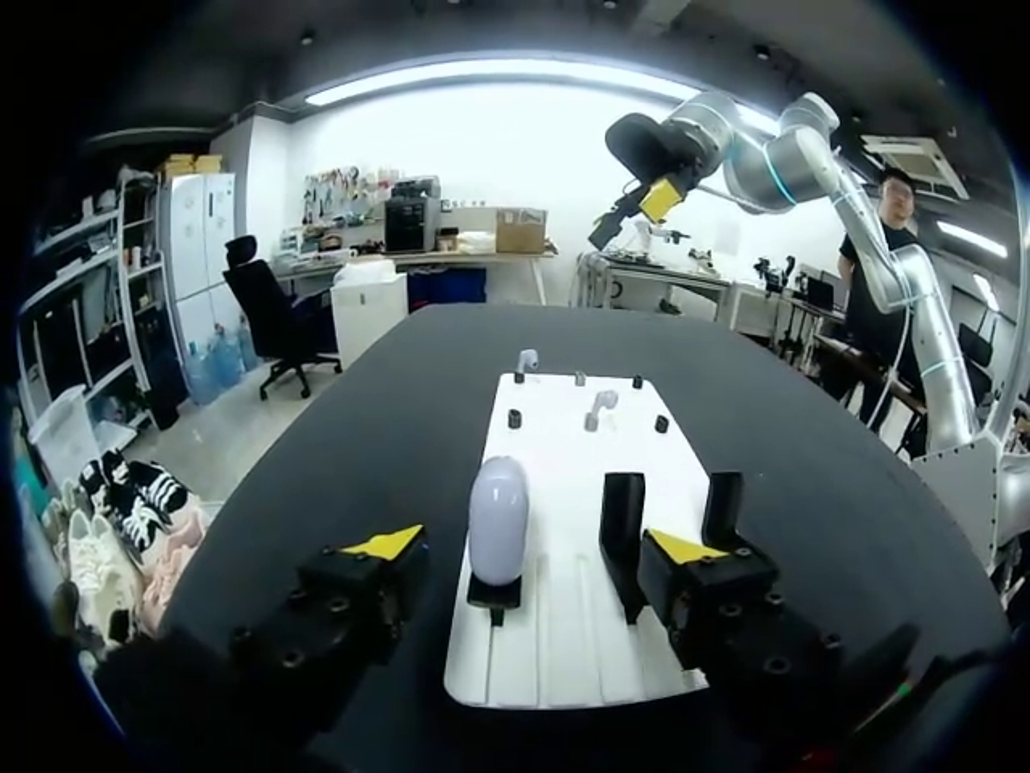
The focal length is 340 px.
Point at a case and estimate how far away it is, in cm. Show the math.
Location: (496, 520)
Edge pixels: (468, 519), (526, 522)
Size in the image = √((526 - 468)² + (522 - 519)²) = 58 px
True size ≈ 2.2 cm
Depth = focal length · true size / size in the image = 340 · 2.2 / 58 = 12.9 cm
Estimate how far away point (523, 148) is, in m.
2.337
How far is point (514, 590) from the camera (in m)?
0.120
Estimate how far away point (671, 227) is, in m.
2.622
